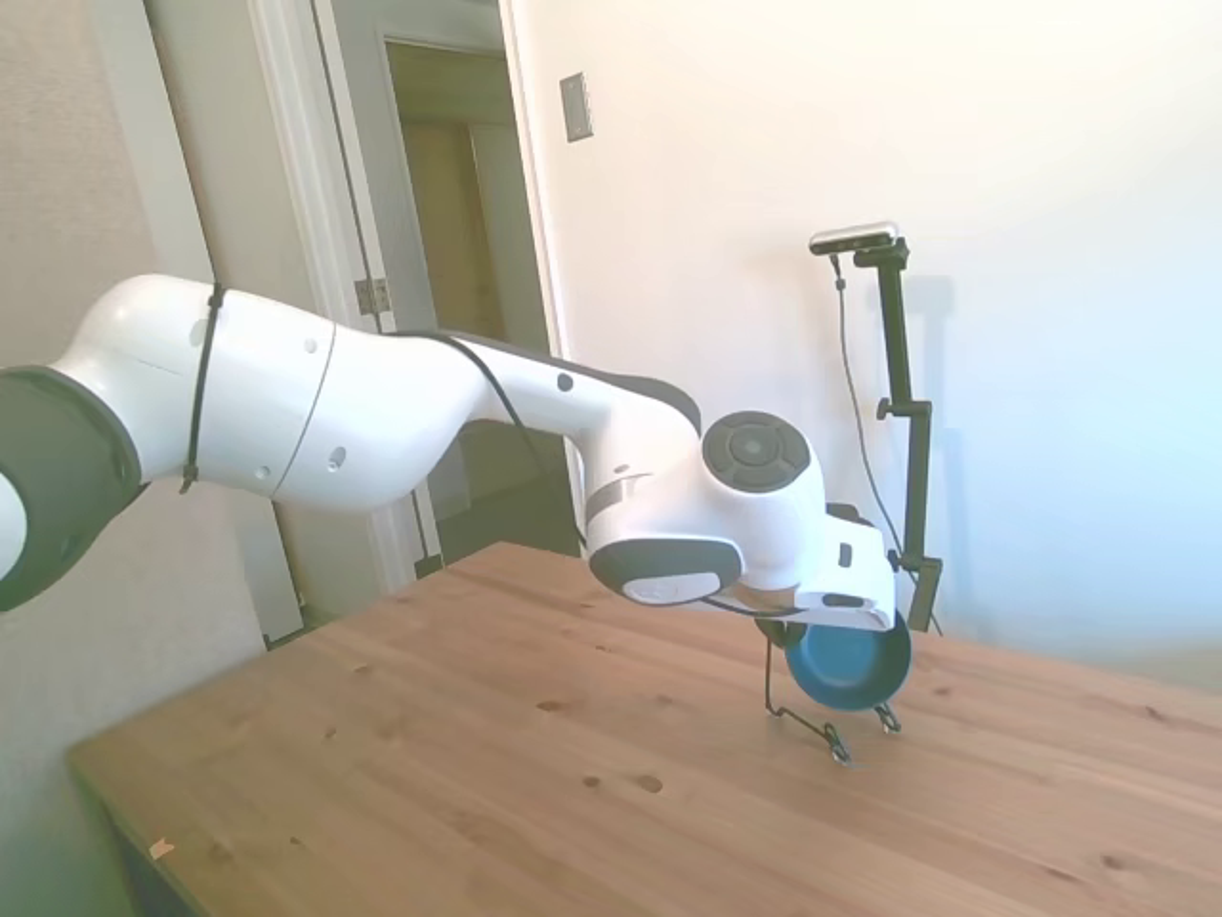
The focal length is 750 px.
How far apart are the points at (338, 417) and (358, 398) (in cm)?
1.5
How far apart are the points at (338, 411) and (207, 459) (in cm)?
7.1
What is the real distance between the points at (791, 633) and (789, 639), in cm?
1.6
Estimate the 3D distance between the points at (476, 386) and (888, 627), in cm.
39.4
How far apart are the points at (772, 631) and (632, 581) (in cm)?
25.2
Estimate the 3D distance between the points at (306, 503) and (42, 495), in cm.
12.8
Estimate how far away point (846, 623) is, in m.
0.644
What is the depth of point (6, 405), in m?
0.308
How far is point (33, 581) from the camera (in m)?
0.318
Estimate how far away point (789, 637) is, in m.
0.718
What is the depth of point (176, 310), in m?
0.373
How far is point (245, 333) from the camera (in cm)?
38.4
